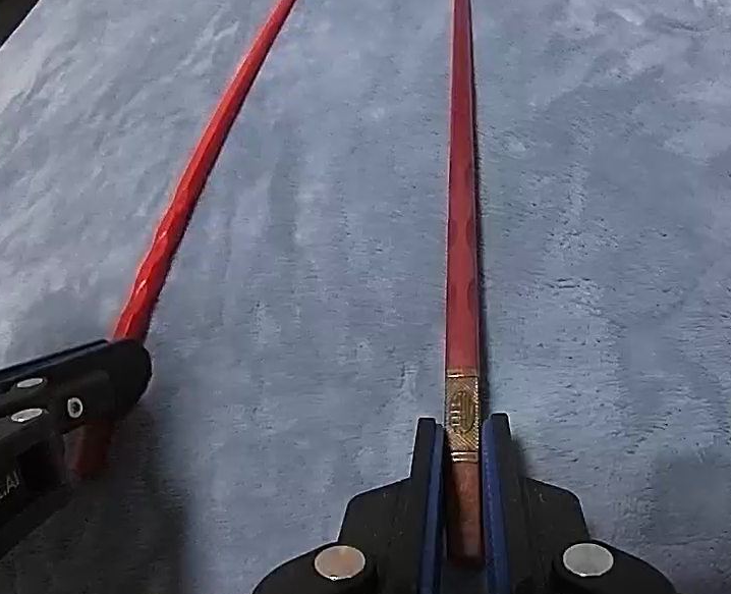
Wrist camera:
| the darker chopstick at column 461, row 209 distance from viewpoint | 16 centimetres |
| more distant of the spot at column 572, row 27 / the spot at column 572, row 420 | the spot at column 572, row 27 |
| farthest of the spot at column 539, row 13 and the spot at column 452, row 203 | the spot at column 539, row 13 |
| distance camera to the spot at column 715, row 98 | 15 centimetres |
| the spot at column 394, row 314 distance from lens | 16 centimetres |
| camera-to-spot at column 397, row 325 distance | 15 centimetres |
